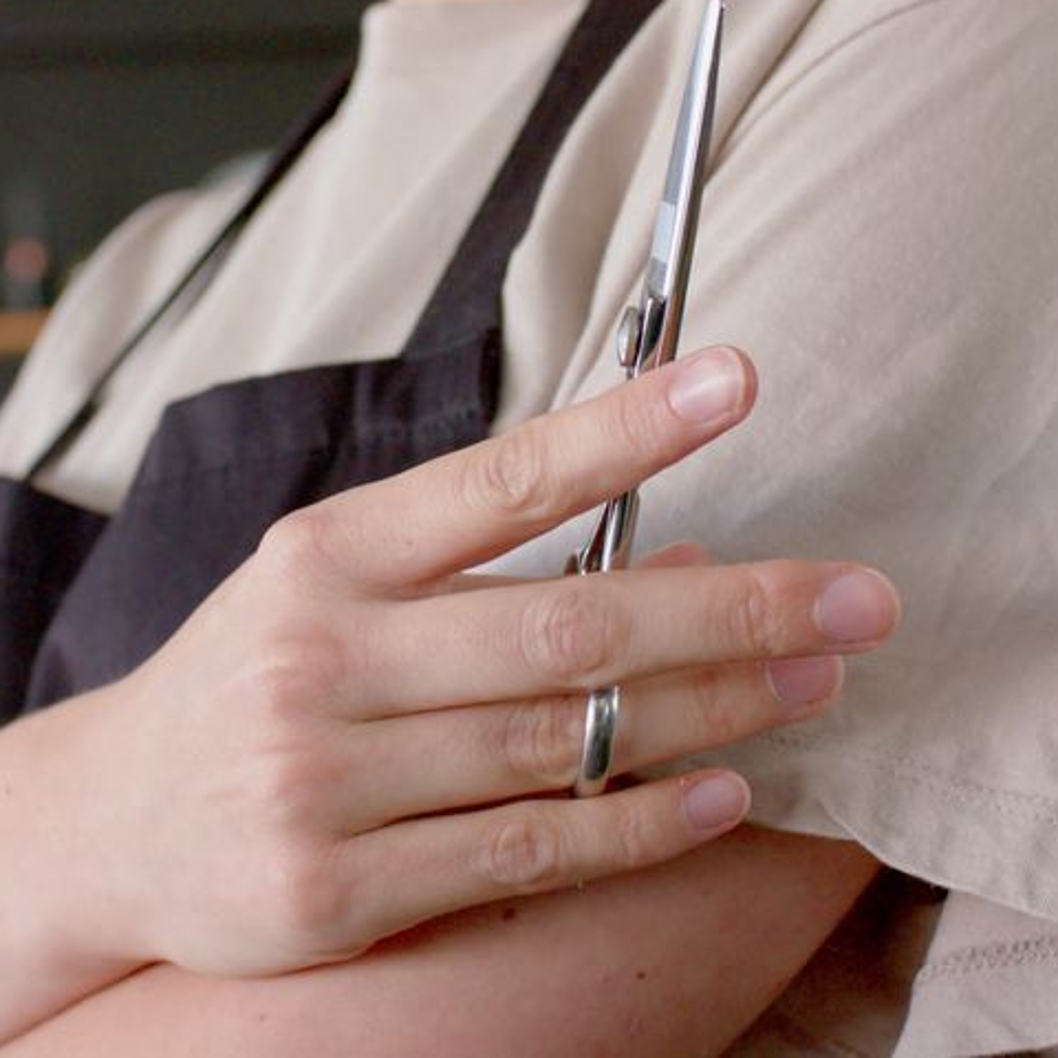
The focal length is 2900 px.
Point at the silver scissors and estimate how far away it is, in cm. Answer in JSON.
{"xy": [651, 349], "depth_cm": 56.4}
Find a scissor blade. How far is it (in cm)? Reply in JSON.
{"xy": [682, 186], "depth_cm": 54.5}
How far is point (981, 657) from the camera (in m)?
0.593
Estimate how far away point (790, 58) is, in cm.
68.4
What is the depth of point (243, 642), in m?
0.588
